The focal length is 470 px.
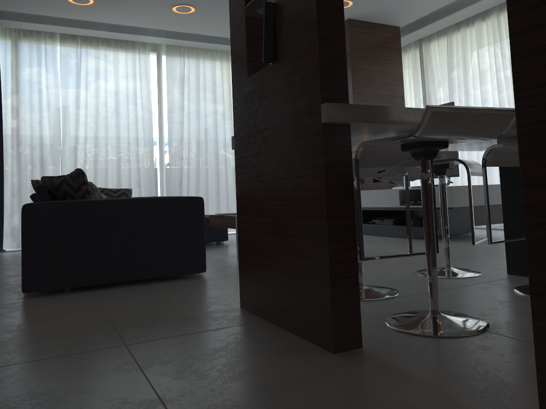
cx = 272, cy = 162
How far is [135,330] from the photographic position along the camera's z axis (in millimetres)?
1768

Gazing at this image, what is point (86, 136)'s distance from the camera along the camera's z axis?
5791 millimetres

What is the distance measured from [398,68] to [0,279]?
4771 millimetres

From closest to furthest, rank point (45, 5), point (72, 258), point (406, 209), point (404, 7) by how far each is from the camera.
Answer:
point (406, 209) → point (72, 258) → point (45, 5) → point (404, 7)

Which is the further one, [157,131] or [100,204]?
[157,131]

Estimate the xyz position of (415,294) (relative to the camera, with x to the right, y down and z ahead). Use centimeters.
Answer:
(66, 61, 217)

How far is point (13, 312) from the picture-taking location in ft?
7.06

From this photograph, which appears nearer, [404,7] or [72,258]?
[72,258]

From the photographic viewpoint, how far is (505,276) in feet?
8.24

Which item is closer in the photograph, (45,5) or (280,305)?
(280,305)

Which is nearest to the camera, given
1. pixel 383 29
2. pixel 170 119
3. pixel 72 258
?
pixel 72 258

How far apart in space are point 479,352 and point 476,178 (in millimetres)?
4841

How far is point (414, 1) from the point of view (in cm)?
517

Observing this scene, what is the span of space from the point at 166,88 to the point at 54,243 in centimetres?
399

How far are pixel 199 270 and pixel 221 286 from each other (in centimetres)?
34

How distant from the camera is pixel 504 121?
158 cm

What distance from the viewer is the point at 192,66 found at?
648 cm

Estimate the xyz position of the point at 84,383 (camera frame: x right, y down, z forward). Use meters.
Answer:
(-0.51, 0.59, 1.27)

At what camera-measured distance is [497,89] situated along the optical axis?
555 cm

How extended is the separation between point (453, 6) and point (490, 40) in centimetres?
67

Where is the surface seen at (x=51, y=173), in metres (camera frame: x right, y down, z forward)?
(-2.64, 0.13, 5.60)

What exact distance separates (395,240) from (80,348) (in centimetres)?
355

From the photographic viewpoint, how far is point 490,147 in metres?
2.18
